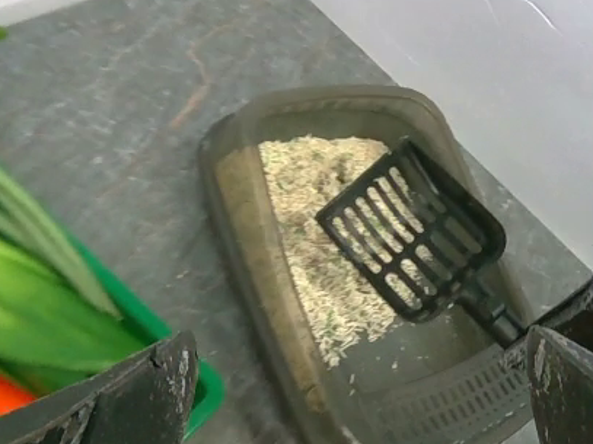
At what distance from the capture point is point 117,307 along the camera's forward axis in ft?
1.358

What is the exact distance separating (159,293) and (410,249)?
0.711ft

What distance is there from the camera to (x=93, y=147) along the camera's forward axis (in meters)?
0.546

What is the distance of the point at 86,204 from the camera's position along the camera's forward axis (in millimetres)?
514

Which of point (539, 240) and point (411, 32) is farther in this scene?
point (411, 32)

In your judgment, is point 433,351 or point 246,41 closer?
point 433,351

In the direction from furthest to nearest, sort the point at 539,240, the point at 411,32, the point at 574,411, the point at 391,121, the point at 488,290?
the point at 411,32 > the point at 539,240 > the point at 391,121 > the point at 488,290 > the point at 574,411

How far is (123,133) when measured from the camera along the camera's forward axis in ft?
1.848

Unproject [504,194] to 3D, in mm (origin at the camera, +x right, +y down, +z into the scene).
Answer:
(263, -36, 702)

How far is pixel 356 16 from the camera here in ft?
2.585

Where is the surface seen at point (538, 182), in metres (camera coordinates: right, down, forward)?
(0.318, -0.053, 0.727)

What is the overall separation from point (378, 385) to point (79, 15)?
47.2cm

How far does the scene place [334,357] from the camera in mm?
507

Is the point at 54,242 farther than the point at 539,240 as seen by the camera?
No

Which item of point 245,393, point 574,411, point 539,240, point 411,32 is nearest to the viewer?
point 574,411

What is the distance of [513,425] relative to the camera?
0.452m

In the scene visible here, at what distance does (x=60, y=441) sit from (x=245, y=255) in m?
0.372

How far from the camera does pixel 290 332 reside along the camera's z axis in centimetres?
41.9

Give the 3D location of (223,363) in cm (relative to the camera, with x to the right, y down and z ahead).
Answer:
(-6.0, 11.8, 47.7)

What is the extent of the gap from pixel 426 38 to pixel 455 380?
0.460m

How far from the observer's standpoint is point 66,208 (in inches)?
19.93

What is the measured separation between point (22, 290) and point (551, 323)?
33.6 centimetres

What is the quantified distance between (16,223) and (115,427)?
336 mm
